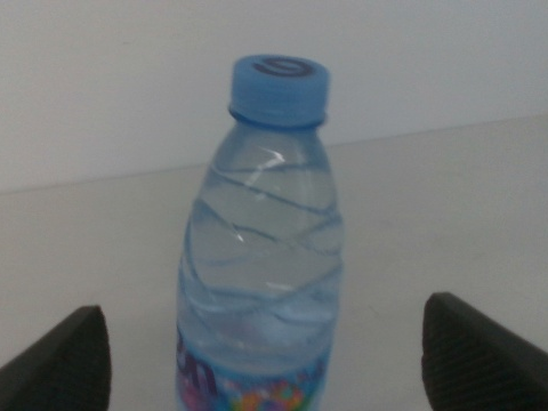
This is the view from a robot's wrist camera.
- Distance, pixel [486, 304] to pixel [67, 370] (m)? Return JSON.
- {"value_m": 0.327}
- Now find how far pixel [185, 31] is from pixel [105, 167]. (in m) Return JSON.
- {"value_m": 0.127}
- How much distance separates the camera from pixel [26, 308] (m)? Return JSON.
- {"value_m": 0.308}
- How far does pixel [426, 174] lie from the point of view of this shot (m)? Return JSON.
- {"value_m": 0.548}
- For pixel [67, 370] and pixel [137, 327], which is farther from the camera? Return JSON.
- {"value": "pixel [137, 327]"}
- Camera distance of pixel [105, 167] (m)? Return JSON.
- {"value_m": 0.422}
